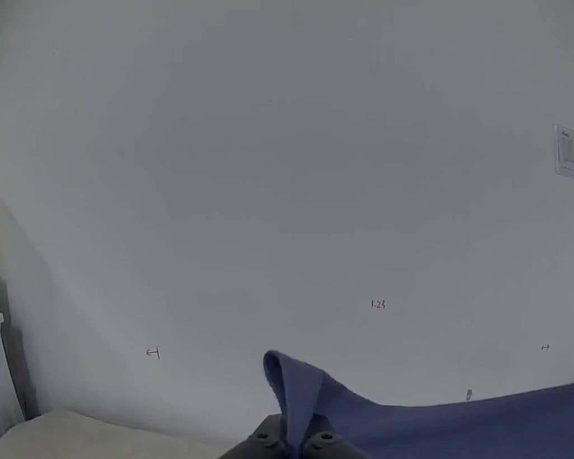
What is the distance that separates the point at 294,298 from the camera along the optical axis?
31.97 inches

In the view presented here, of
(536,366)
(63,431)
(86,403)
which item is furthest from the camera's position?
(86,403)

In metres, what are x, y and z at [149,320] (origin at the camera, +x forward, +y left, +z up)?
(0.851, 0.407, -0.257)

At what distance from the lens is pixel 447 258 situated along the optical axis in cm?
77.6

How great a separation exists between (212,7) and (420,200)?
0.824 meters

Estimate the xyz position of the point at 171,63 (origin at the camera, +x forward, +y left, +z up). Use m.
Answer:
(0.824, 0.333, 0.497)

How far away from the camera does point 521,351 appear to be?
0.757m

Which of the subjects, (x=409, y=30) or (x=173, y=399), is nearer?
(x=409, y=30)

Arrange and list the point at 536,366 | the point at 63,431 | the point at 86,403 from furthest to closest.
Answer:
the point at 86,403
the point at 536,366
the point at 63,431

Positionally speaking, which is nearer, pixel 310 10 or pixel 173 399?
pixel 310 10

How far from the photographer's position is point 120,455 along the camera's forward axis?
0.660 m

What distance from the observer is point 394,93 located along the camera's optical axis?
2.548ft

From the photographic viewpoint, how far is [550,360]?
74.5 cm

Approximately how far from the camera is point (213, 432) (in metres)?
0.840

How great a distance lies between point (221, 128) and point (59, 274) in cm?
70.7

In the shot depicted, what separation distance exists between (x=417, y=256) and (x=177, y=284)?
653 mm

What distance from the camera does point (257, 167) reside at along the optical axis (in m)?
0.812

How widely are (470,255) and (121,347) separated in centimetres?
107.0

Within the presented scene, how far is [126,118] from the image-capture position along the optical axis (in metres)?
0.841

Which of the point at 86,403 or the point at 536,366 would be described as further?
the point at 86,403

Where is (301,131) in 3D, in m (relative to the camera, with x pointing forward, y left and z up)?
(0.800, -0.035, 0.254)

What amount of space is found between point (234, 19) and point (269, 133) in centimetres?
38.5

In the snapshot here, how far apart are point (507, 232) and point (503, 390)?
505mm
